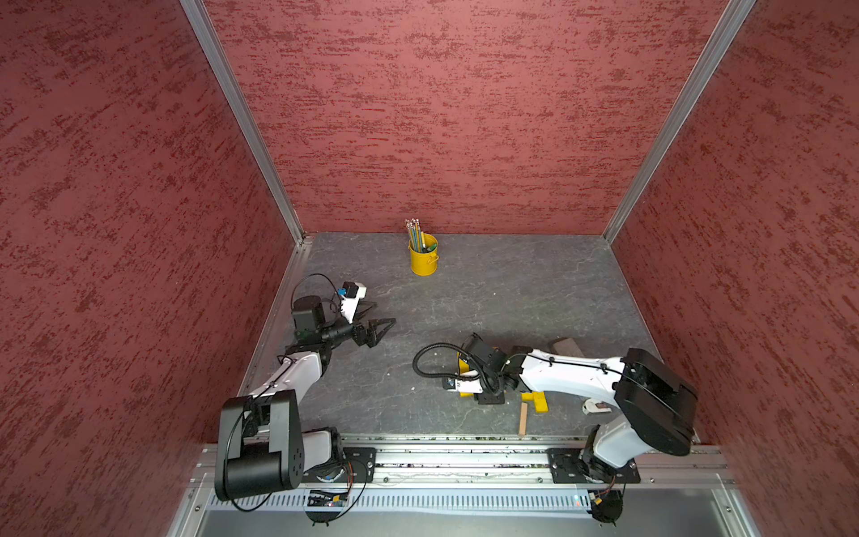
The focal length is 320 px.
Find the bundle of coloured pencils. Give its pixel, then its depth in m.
(417, 237), 1.043 m
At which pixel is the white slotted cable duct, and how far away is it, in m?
(357, 500), 0.705 m
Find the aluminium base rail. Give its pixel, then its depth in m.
(493, 469), 0.760 m
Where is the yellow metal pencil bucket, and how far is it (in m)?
(425, 264), 1.068 m
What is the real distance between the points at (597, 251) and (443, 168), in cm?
65.4
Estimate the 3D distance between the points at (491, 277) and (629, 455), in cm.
63.8
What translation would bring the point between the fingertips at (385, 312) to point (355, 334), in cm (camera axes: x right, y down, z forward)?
-5.8, 4.1, -7.7
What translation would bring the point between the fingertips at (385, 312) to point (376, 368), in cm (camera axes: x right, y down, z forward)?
-3.7, 16.6, 6.2
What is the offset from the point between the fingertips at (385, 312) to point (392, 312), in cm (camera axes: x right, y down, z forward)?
-0.9, 2.7, 18.2
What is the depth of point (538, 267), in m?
1.152
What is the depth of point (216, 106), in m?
0.816
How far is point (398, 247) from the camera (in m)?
1.202
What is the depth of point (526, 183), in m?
1.085
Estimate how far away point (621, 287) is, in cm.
109.3
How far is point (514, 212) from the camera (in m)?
1.183
